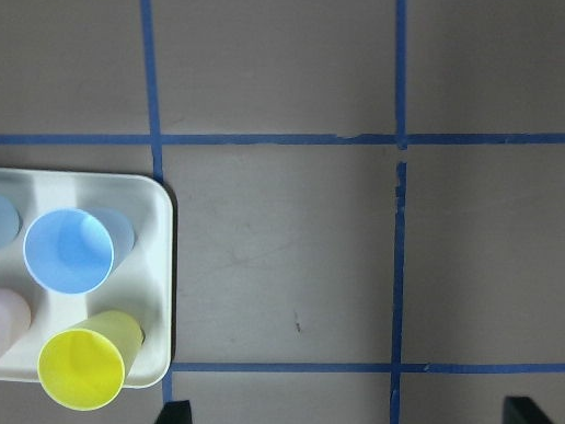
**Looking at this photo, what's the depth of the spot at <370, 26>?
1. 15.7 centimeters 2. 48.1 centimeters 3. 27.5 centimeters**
2.

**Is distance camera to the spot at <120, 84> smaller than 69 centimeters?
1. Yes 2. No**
1.

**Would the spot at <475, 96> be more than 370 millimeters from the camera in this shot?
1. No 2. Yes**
2.

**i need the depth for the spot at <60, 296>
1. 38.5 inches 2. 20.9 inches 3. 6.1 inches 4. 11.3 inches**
2.

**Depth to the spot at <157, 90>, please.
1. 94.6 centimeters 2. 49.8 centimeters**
2.

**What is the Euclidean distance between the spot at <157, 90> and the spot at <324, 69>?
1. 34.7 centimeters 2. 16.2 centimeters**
2.

